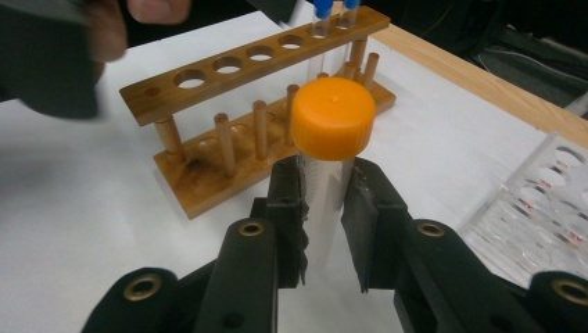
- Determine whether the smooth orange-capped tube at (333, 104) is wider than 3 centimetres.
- Nope.
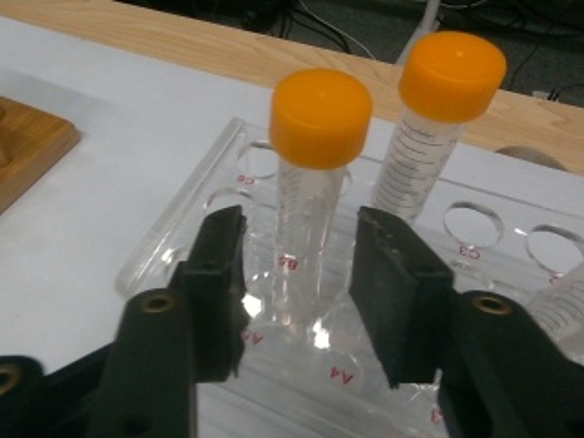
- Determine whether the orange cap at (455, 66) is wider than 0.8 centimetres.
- Yep.
